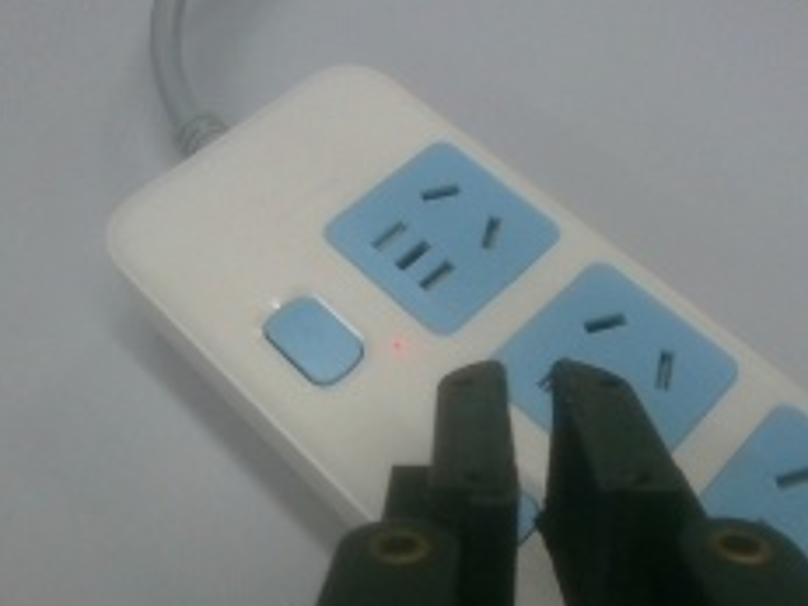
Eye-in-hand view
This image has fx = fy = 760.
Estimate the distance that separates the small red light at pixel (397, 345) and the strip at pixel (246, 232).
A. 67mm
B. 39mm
B. 39mm
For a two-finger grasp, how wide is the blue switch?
12mm.
